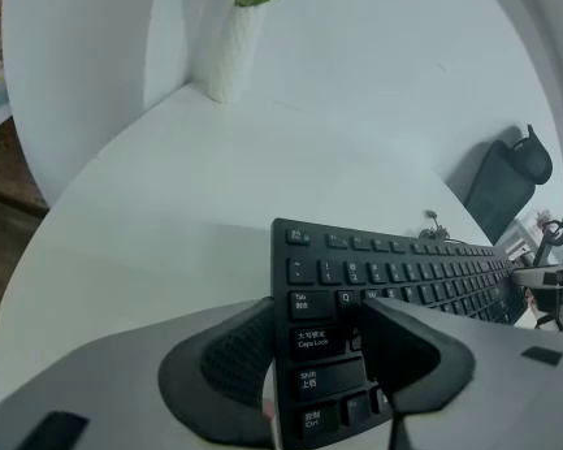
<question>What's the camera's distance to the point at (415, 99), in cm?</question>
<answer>Approx. 38.7 centimeters</answer>
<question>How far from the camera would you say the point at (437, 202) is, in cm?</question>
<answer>Approx. 37.4 centimeters</answer>
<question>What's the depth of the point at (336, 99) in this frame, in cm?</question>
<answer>Approx. 40.7 centimeters</answer>
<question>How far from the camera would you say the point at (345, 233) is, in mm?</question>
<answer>Approx. 132 millimeters</answer>
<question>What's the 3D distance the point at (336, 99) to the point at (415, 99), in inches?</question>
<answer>Approx. 9.2 inches</answer>
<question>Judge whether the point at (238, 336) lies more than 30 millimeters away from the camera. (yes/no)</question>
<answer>Yes</answer>
